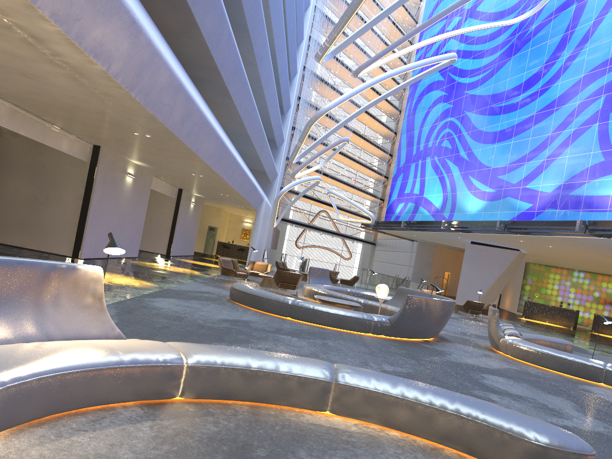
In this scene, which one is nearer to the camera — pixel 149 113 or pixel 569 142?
pixel 149 113

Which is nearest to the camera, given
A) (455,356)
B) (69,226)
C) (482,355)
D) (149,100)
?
(149,100)

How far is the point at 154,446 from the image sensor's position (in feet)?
11.4

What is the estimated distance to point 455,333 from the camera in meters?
14.8

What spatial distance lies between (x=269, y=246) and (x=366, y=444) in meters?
40.8

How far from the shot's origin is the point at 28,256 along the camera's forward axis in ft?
45.7

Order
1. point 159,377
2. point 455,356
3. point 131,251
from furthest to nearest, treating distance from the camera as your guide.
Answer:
1. point 131,251
2. point 455,356
3. point 159,377

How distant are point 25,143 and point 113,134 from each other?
437cm

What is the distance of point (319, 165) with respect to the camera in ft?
104

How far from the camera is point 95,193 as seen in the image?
52.4ft

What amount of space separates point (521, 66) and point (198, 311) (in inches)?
1026

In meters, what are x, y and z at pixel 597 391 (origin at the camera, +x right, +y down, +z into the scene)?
(5.16, 2.54, 9.36)

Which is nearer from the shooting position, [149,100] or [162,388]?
[162,388]

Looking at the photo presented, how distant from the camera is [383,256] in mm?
56106

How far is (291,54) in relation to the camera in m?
34.4

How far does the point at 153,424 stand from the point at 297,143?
23441mm

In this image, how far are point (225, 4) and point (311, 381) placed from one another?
53.9 feet

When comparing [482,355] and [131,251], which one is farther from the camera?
[131,251]

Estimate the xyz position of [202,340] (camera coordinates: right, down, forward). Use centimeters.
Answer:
(-141, 127, 719)

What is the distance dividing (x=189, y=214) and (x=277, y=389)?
2504 cm

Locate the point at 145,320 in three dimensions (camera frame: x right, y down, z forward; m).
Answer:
(-2.41, 1.09, 7.94)

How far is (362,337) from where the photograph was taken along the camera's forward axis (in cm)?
1050

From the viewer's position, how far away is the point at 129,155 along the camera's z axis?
55.4 ft
